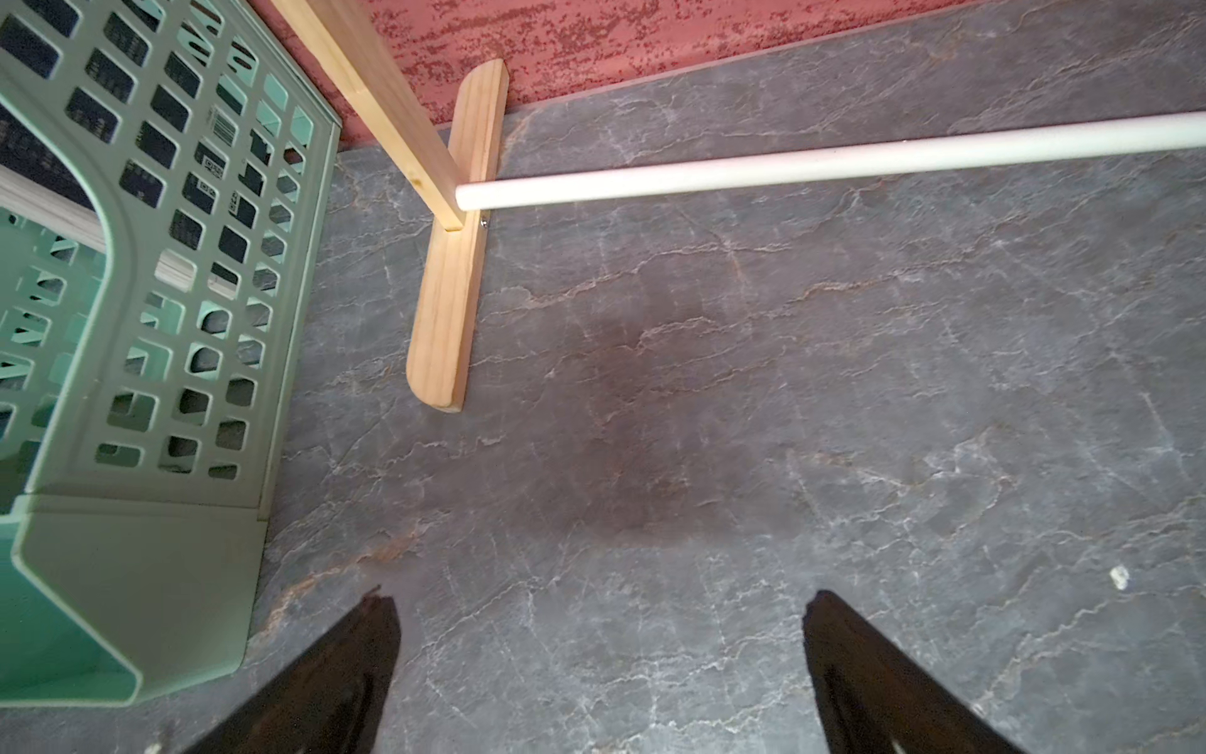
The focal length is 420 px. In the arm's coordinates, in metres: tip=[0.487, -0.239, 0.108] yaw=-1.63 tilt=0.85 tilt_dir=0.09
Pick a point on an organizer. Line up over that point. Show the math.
Organizer: at (148, 331)
Spot straight below the gripper: (634, 582)
Error right in the image ~ -0.198 m
Error up in the image ~ 0.092 m
Image right, in the arm's axes = (cos(yaw), sin(yaw)) = (cos(-1.63), sin(-1.63)) = (-0.059, -0.998)
Image up, in the arm's axes = (-sin(yaw), cos(yaw)) = (0.998, -0.059)
Move = error right * image right + error up * image up = -0.198 * (-0.059, -0.998) + 0.092 * (0.998, -0.059) = (0.103, 0.192) m
Target = tip + move = (0.487, -0.239) + (0.103, 0.192) = (0.590, -0.047) m
Distance to move = sqrt(0.103**2 + 0.192**2) = 0.218 m
Lined up to begin with (within 0.02 m)? 0.218 >= 0.02, so no
